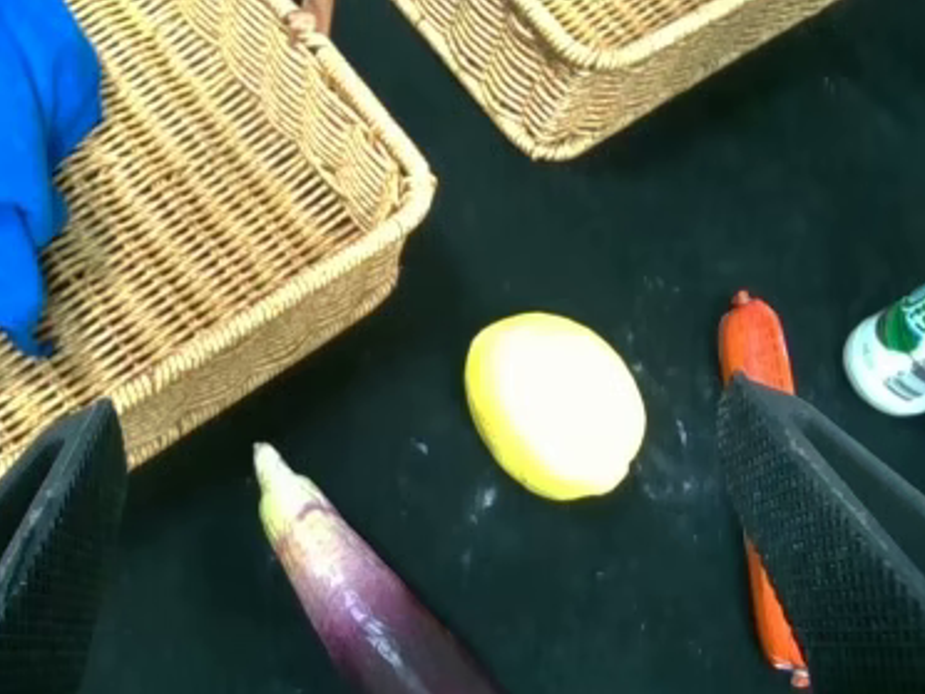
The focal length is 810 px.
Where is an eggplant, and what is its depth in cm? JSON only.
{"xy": [401, 657], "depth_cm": 28.6}
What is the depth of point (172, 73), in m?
0.38
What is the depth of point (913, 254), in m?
0.43
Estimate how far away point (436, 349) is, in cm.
36.8
